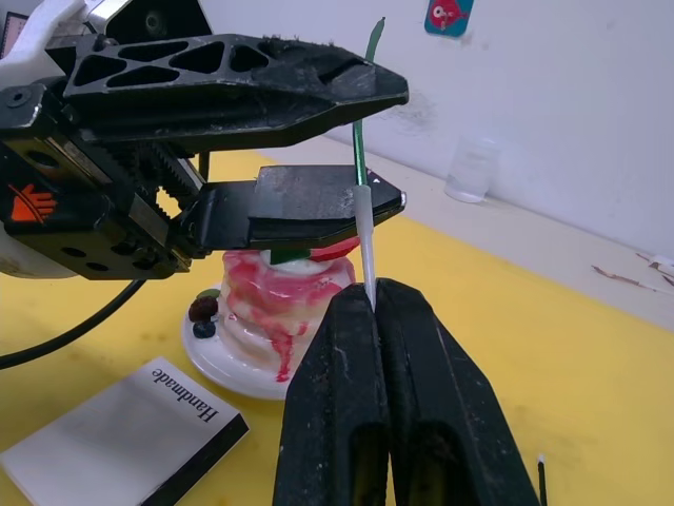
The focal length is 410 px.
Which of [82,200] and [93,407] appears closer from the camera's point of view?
[82,200]

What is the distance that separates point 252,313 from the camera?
0.229m

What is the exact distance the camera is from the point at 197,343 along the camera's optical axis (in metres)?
0.251

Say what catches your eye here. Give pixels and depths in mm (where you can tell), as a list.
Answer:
- small pink-and-white cake [282, 307]: 222 mm
- flat white matchbox [121, 423]: 204 mm
- thin green wire-like candle [358, 132]

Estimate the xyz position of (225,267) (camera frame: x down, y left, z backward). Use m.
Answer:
(0.009, 0.063, -0.239)

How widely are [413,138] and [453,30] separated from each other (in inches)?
7.69

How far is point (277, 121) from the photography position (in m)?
0.085

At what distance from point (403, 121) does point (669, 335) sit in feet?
1.801

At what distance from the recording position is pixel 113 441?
195 mm

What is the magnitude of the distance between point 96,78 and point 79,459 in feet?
0.562

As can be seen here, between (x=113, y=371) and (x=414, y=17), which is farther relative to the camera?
(x=414, y=17)

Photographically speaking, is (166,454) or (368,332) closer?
(368,332)

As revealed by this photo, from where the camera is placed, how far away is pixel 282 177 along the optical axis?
15.6cm

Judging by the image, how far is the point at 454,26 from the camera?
706mm

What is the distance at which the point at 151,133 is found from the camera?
0.091 meters

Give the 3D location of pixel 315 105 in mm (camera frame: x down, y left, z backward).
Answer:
(-30, 4, -84)

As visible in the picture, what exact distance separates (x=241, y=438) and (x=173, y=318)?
0.350 feet

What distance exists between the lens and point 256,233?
0.469 feet
